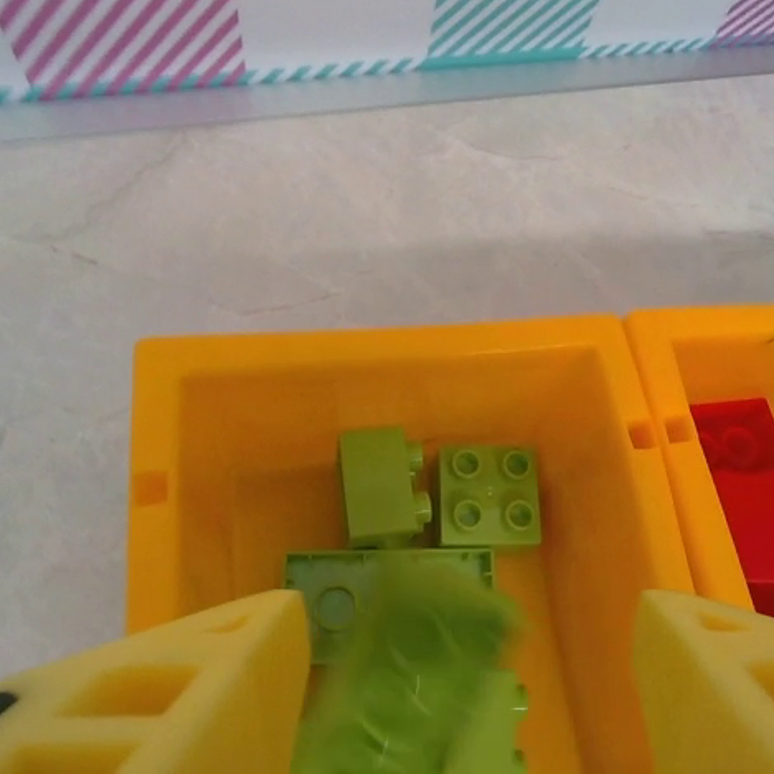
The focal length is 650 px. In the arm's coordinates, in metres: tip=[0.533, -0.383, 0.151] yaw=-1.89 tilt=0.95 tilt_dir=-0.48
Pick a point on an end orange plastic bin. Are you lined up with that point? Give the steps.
End orange plastic bin: pixel (241, 415)
Going straight down, the gripper lands at: (396, 665)
Gap right in the image ≈ -0.045 m
Gap up in the image ≈ 0.057 m
Image right, in the arm's axes = (cos(yaw), sin(yaw)) = (cos(-1.89), sin(-1.89)) = (-0.314, -0.949)
Image up, in the arm's axes = (-sin(yaw), cos(yaw)) = (0.949, -0.314)
Move = gap right * image right + gap up * image up = -0.045 * (-0.314, -0.949) + 0.057 * (0.949, -0.314) = (0.068, 0.025) m
Target = tip + move = (0.533, -0.383) + (0.068, 0.025) = (0.601, -0.358) m
Length of the move = sqrt(0.068^2 + 0.025^2) = 0.072 m
Lined up (within 0.02 m)? 0.072 >= 0.02, so no
